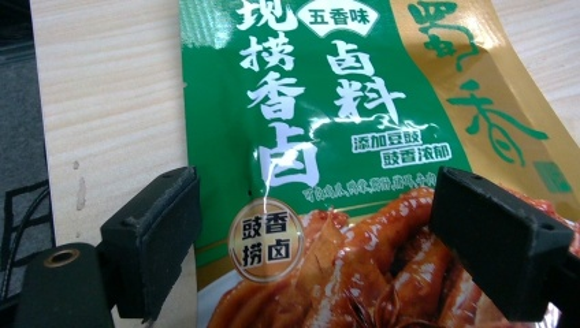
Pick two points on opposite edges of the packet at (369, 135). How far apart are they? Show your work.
True span ≈ 16.2 cm
Edges: (188, 149), (558, 121)
Span in pixels = √((558 - 188)² + (149 - 121)²) = 371 px
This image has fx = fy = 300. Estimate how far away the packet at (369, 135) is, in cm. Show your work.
Depth = focal length × true span / span in pixels = 300 × 16.2 / 371 = 13.1 cm
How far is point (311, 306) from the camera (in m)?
0.089
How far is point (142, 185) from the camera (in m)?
0.115
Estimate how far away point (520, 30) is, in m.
0.164
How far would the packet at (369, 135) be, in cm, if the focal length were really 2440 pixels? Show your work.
Depth = focal length × true span / span in pixels = 2440 × 16.2 / 371 = 106.5 cm
